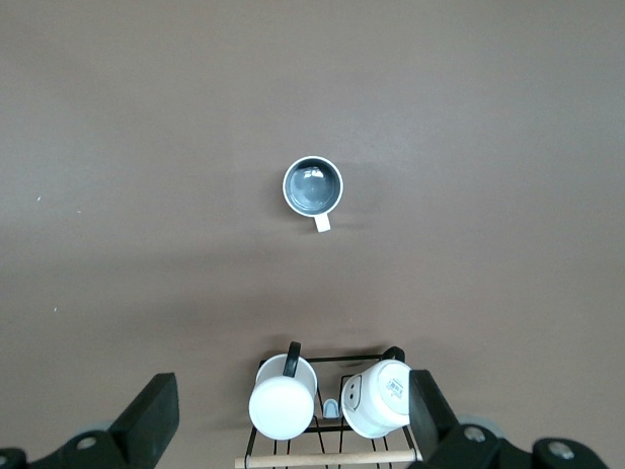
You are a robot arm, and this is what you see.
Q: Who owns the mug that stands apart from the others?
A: I can't tell from the photo who owns that mug.
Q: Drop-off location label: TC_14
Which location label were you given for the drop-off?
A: The drop-off location label is TC_14.
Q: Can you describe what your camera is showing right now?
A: I see a plain surface with one mug standing by itself and a wire rack holding two more mugs between my dark gripper fingers.
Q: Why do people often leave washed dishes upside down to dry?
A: Turning them upside down lets the water drain out instead of pooling inside.
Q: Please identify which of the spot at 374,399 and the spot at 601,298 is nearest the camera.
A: the spot at 374,399
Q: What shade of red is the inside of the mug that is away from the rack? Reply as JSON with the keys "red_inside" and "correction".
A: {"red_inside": false, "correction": "The inside of that mug is blue-grey, not red."}
